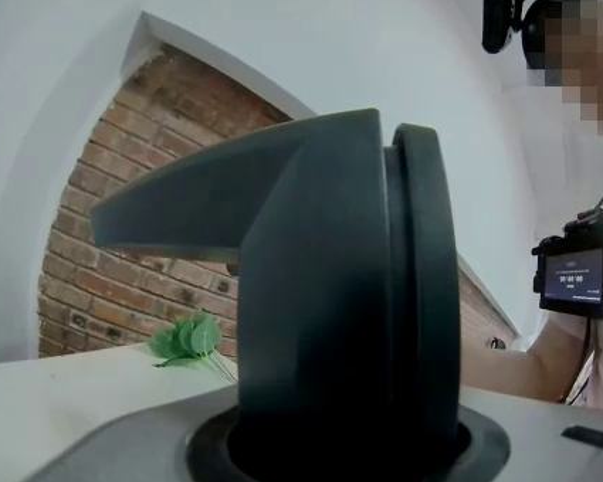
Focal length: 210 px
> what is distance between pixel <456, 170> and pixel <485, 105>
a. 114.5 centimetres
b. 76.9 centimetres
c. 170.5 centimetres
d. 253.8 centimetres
b
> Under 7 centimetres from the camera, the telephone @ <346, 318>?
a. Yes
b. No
a
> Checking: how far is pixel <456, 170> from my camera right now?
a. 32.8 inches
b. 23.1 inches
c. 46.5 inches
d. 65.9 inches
a
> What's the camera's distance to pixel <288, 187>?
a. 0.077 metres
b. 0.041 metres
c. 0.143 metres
a
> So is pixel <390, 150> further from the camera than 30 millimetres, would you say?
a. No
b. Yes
b
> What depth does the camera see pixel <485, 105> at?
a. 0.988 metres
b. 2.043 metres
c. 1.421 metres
a
